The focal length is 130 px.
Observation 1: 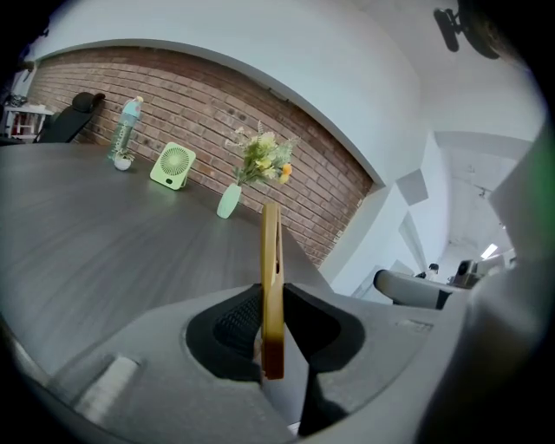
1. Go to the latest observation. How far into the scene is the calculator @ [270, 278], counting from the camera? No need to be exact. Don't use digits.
Ten centimetres.
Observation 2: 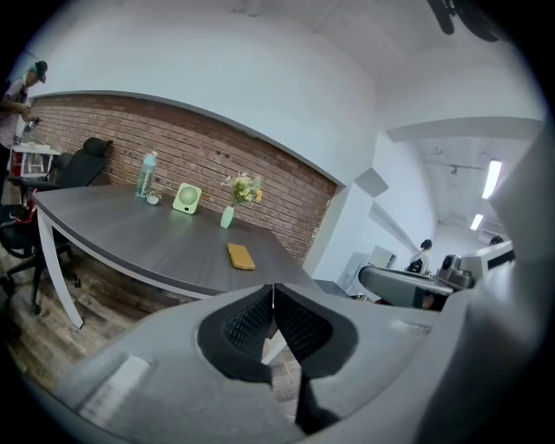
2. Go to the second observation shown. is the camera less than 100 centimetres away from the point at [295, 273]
Yep.
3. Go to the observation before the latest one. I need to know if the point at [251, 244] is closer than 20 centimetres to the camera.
Nope.
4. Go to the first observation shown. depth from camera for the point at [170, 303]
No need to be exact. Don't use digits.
Twelve centimetres.
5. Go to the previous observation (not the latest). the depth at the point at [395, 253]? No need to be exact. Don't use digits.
One hundred ten centimetres.
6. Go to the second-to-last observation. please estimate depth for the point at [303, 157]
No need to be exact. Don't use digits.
Seventy-five centimetres.
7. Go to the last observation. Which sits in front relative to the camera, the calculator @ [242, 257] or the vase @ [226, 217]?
The calculator.
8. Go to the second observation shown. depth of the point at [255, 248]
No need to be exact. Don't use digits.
Sixty-three centimetres.
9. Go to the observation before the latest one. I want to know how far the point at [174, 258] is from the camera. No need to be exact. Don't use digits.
Nineteen centimetres.
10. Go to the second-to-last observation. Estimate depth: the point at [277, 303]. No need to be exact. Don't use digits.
Ten centimetres.
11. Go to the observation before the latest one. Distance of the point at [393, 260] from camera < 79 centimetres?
Nope.
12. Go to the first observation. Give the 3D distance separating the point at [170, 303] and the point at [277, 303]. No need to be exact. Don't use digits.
Fourteen centimetres.
